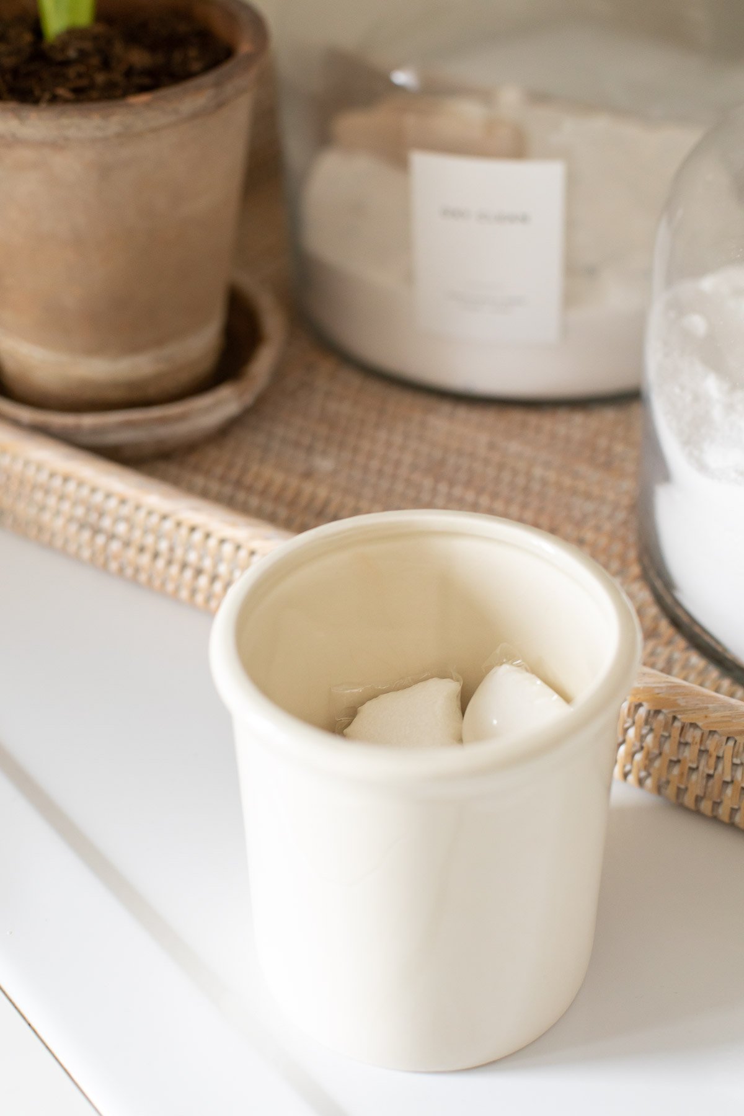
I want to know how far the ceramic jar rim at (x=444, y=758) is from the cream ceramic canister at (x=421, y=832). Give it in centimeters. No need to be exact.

Approximately 3 centimeters

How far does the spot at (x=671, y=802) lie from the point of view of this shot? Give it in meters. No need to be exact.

Approximately 0.64 meters

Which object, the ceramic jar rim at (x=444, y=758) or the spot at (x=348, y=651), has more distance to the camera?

The spot at (x=348, y=651)

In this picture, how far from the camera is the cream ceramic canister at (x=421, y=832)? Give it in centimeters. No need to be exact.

Approximately 50 centimeters

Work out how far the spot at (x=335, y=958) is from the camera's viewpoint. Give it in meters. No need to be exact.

Approximately 0.53 meters

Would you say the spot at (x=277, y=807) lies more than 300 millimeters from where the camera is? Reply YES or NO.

YES

